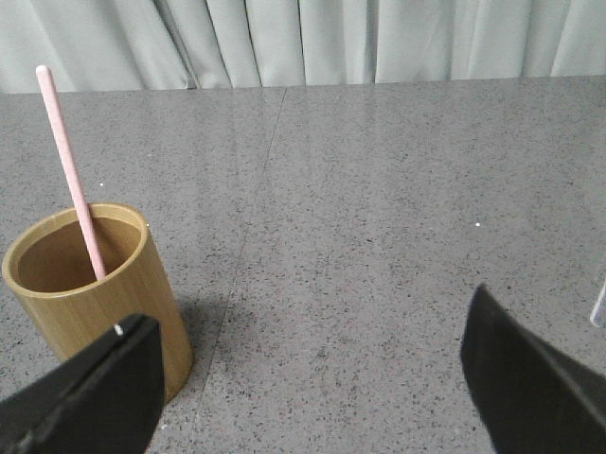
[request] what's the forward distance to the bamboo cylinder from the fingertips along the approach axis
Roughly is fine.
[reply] 5 inches
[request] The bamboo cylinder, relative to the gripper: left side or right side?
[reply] Left
